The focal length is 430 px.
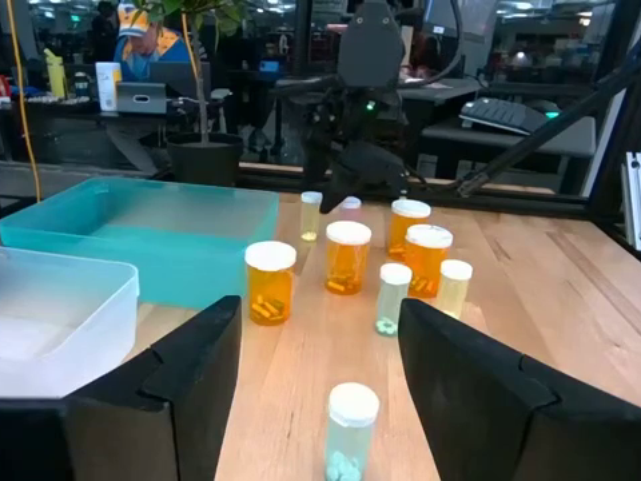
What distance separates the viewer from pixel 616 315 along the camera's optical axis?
1.476ft

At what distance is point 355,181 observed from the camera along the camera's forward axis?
479 mm

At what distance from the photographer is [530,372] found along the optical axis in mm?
70

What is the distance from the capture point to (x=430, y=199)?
714 mm

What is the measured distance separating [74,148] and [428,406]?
3.654m

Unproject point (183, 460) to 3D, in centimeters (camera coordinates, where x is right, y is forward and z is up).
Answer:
(-2.1, 6.5, -3.4)

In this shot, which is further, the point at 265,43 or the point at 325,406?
the point at 265,43

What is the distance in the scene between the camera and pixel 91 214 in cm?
50.3

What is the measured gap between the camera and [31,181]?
2.828 m

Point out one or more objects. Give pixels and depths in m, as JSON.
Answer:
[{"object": "bottles", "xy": [347, 254], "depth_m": 0.423}]

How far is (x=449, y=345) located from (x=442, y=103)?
1053mm

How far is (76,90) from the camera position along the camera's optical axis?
6.653 feet

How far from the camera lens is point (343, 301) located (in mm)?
433

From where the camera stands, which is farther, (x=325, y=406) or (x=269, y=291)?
(x=269, y=291)

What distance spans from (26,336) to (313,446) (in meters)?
0.255

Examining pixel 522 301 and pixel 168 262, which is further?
pixel 522 301

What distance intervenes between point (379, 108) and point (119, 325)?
31.4 centimetres

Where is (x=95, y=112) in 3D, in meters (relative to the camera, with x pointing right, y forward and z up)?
(-0.988, 1.815, 0.560)
